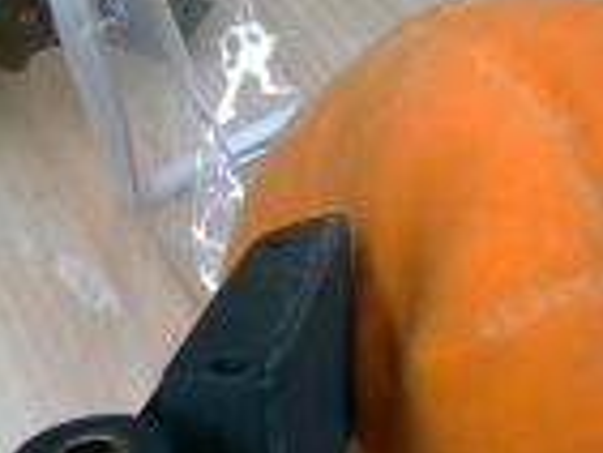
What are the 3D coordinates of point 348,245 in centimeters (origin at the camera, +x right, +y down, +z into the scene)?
(0.6, 0.2, 10.9)

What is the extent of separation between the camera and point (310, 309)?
0.291 ft

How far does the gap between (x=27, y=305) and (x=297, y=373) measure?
24.5cm

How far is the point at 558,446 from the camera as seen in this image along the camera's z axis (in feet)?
0.272

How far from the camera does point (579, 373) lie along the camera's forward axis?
83mm

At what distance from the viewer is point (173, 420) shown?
3.02 inches

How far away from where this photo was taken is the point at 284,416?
0.078 m

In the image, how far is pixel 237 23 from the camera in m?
0.348

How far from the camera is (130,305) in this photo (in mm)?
306

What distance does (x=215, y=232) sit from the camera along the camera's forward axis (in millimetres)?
311

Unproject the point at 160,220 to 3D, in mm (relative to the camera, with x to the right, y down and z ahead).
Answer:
(-44, -2, 317)

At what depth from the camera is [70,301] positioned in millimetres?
310

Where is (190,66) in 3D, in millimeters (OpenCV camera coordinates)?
(-37, -56, 342)

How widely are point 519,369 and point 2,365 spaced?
9.76 inches
